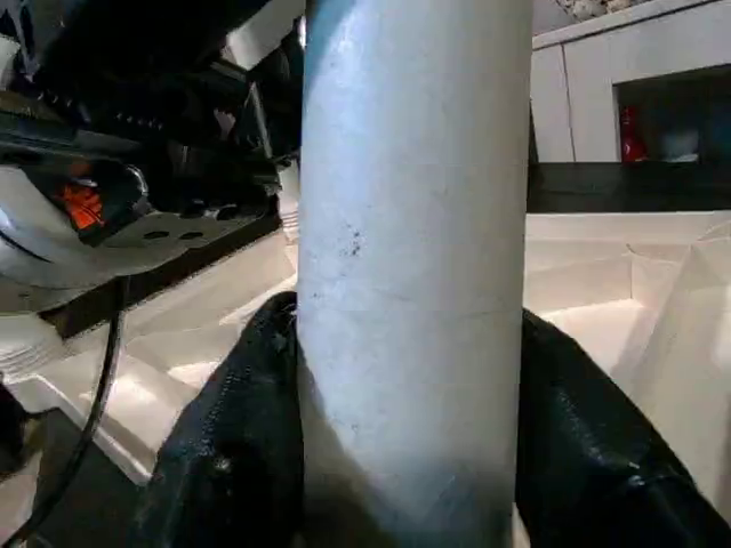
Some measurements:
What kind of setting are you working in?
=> Indoors, near pale cabinets
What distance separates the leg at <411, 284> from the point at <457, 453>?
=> ~2.8 centimetres
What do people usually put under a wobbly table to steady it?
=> A folded piece of paper or cardboard
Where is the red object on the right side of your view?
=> The red object is in the dark opening of the pale cabinet.
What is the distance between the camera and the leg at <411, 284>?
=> ~6.9 centimetres
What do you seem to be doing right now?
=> You seem to be holding a white cylindrical part between your black gripper fingers.
